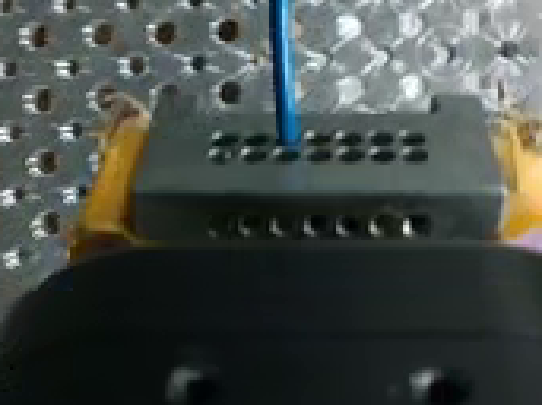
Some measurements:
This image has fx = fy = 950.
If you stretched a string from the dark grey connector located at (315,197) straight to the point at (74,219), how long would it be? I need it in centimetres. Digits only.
20.1
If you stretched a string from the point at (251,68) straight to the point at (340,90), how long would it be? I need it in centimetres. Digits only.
2.9
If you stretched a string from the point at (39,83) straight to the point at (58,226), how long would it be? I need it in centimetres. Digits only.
4.6
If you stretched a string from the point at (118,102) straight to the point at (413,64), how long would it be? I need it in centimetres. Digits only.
9.5
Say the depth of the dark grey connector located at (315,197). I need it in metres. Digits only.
0.119
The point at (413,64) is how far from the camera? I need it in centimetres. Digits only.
30.6
